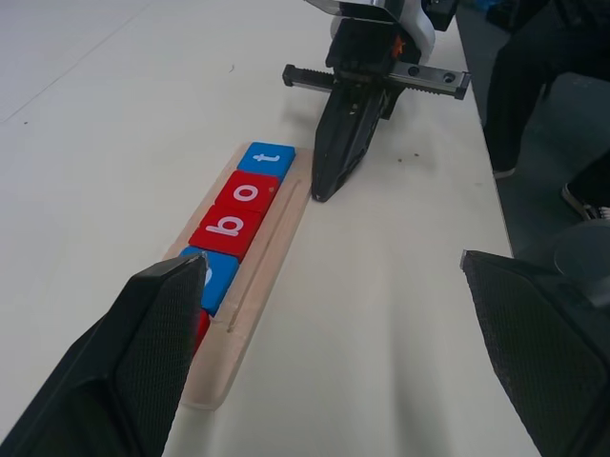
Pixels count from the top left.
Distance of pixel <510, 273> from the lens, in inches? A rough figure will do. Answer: 3 inches.
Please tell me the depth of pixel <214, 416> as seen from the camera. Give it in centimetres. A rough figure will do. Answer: 16 centimetres.
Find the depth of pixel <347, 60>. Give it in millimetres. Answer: 213 millimetres.
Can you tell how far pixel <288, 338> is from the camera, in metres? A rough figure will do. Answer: 0.18 metres.
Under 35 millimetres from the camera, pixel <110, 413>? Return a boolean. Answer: False
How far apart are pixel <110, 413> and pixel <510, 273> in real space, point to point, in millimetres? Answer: 82 millimetres.
